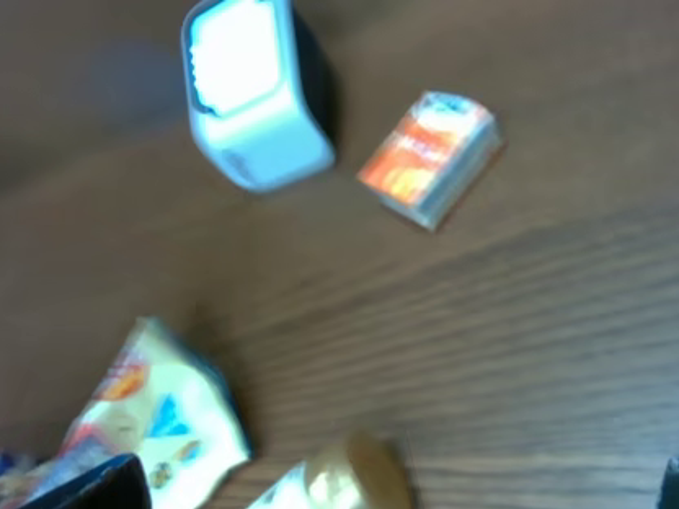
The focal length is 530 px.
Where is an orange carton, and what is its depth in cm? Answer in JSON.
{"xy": [443, 144], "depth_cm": 30.5}
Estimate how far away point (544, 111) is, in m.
0.32
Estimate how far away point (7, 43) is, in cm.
52.8
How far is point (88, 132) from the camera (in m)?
0.64
